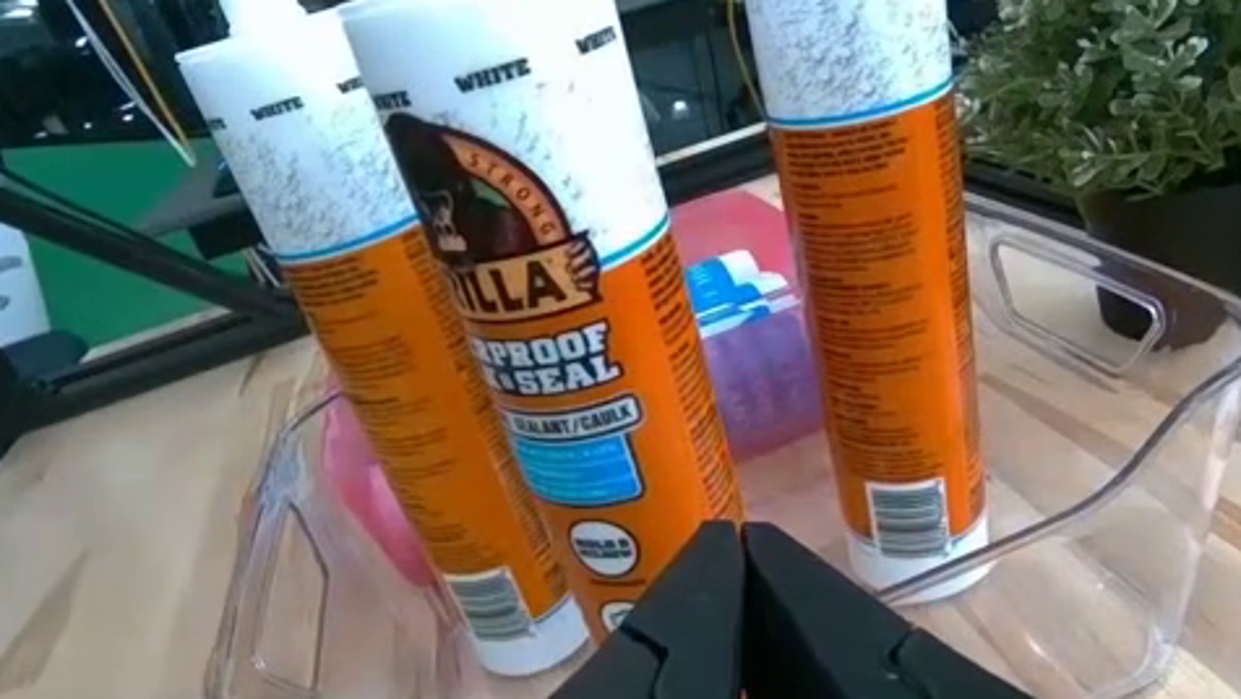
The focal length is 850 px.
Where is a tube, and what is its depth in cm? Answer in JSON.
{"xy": [848, 27], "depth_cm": 19.6}
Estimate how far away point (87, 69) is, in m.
3.087
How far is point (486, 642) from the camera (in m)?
0.296
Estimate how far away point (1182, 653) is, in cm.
24.0
